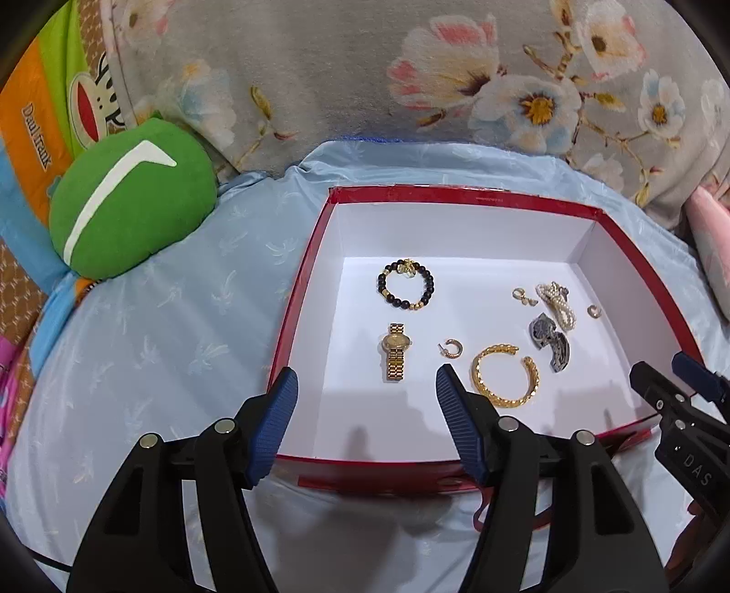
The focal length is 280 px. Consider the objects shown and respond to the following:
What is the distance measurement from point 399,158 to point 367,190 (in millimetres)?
207

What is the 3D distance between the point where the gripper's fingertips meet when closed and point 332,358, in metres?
0.109

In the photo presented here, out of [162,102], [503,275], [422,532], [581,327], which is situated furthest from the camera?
[162,102]

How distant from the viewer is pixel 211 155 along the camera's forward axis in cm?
44.8

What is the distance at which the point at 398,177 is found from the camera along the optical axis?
1.392ft

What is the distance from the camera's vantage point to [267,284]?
301 millimetres

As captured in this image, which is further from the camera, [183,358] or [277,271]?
[277,271]

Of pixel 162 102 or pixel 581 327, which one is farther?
pixel 162 102

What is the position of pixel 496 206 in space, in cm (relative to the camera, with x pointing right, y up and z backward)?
(13.4, 9.1, -25.5)

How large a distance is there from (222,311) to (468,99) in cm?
47.6

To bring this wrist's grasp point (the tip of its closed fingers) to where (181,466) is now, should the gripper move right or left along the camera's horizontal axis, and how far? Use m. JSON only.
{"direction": "left", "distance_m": 0.052}

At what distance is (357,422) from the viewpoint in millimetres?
193

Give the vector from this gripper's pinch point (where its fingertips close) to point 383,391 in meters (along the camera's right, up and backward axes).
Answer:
(0.014, -0.039, -0.081)

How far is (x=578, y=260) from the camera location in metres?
0.299

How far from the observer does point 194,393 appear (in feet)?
0.686

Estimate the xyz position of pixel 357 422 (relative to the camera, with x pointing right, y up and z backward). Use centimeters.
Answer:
(-0.5, -9.3, -19.4)

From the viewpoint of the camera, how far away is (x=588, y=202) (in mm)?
343

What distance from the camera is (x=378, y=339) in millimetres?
245

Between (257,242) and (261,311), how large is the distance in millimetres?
121

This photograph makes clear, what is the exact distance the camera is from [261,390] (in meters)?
0.214

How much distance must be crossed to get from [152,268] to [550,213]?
1.793ft

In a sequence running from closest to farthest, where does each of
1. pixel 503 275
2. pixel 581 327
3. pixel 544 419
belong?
pixel 544 419
pixel 581 327
pixel 503 275

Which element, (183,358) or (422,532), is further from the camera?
(183,358)

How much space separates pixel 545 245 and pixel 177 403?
0.430m

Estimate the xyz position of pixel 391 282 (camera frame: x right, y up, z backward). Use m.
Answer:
(0.027, 0.014, -0.292)

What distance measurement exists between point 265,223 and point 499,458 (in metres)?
0.390

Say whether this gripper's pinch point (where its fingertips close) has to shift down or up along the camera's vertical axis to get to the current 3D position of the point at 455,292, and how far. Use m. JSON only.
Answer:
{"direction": "up", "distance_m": 0.039}
